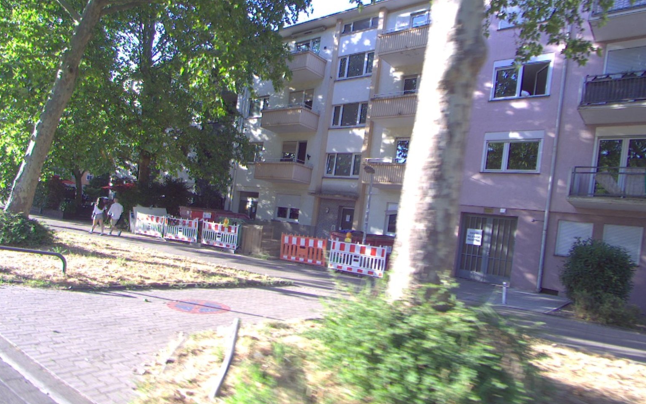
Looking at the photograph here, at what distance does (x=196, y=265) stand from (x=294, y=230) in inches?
459

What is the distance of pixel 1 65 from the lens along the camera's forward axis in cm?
977

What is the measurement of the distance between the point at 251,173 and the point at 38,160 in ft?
49.2

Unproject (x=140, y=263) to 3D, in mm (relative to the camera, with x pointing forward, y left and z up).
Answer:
(9765, 4295, -1391)

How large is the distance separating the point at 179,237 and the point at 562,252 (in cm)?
1548

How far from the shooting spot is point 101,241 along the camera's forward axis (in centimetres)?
1470

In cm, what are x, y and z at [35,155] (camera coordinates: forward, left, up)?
(1070, 733, 113)

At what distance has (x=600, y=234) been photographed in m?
13.9

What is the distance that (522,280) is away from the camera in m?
15.2

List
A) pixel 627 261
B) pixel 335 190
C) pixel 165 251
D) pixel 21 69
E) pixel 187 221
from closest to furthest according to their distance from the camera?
pixel 21 69, pixel 627 261, pixel 165 251, pixel 187 221, pixel 335 190

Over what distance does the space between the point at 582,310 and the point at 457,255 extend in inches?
349

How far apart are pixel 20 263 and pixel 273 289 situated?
4.84 meters

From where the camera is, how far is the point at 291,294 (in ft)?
29.4

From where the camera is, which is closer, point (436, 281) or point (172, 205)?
point (436, 281)

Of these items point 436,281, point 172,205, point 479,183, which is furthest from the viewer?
point 172,205

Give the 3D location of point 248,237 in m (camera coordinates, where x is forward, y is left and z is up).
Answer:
(19.76, 3.54, -1.63)

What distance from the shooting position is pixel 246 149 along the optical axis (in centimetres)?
2116

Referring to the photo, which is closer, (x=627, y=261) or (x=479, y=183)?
(x=627, y=261)

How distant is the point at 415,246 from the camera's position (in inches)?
144

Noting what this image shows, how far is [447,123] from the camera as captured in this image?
363 centimetres

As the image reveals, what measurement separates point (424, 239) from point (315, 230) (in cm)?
1783

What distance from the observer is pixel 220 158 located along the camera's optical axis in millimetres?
19828
